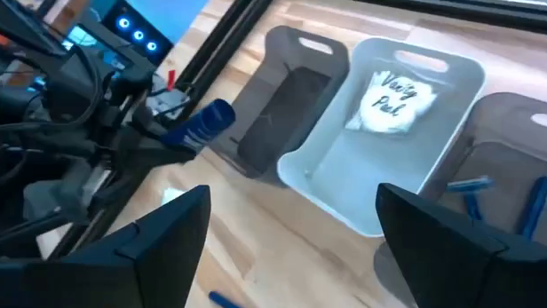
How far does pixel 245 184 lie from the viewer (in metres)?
0.431

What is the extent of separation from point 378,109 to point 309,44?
0.133 meters

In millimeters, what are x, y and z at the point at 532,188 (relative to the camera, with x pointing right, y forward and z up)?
(245, 271, -33)

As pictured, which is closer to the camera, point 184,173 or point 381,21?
point 381,21

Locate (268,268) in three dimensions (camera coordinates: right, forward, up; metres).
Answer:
(-0.006, 0.369, -0.146)

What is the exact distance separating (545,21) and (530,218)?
216 millimetres

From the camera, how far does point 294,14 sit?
1.683 ft

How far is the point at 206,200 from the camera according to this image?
0.336 feet

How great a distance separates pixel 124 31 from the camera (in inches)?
78.56

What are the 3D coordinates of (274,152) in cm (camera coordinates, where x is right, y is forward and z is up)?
(0.1, 42.7, 0.3)

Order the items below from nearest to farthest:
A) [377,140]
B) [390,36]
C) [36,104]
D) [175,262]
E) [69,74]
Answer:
1. [175,262]
2. [69,74]
3. [36,104]
4. [377,140]
5. [390,36]

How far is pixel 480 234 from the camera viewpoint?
70mm

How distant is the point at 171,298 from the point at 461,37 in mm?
429

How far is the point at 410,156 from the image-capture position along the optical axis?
1.100ft

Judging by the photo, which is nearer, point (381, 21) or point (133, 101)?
point (133, 101)

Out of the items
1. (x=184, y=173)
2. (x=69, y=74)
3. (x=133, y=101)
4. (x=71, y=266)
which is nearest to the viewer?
(x=71, y=266)

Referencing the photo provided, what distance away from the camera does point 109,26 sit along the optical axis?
192.5cm

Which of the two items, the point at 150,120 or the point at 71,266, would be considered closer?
the point at 71,266

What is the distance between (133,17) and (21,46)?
2079mm

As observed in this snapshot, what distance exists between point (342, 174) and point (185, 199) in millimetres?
297

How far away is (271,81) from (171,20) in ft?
6.962

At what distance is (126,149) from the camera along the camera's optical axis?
278 millimetres

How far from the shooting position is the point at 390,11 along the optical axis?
42.2 cm
